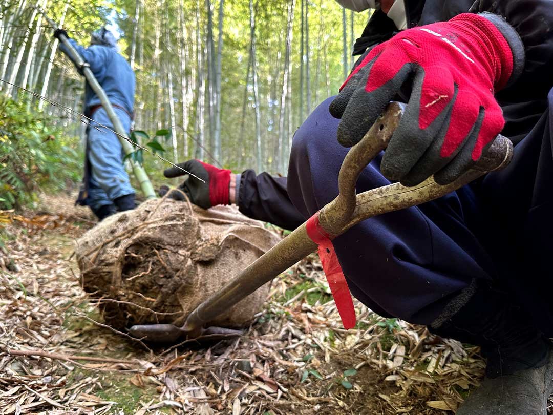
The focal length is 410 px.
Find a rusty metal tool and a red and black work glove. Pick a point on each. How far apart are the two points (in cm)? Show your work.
Rusty metal tool: pixel (328, 221), depth ≈ 50.8 cm
Red and black work glove: pixel (435, 96), depth ≈ 39.1 cm
Difference across the image ≈ 15.0 cm
Depth difference = 50.8 - 39.1 = 11.7 cm
Distance = √(difference across the image² + depth difference²) = √(15.0² + 11.7²) = 19.0 cm
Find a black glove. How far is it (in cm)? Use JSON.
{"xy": [205, 187], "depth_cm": 95.7}
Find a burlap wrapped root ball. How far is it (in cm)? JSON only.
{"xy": [170, 263], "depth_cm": 87.7}
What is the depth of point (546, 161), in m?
0.509
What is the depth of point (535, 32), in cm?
52.5
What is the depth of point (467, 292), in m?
0.616
